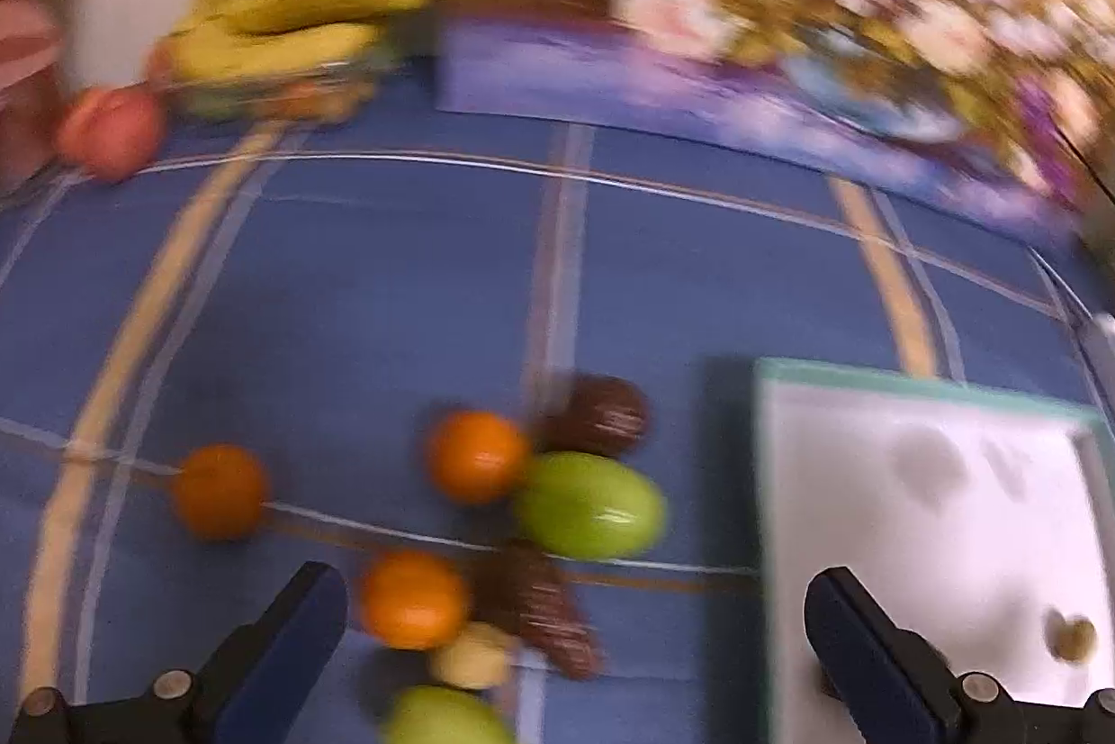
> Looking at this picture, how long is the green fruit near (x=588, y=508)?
5.2 cm.
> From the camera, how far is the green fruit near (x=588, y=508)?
18.4 cm.
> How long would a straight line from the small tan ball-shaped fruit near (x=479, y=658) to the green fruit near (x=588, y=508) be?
6.3 cm.
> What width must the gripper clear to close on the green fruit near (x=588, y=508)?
3.6 cm.
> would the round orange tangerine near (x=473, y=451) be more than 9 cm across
No.
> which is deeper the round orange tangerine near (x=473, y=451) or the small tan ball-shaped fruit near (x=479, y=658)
The round orange tangerine.
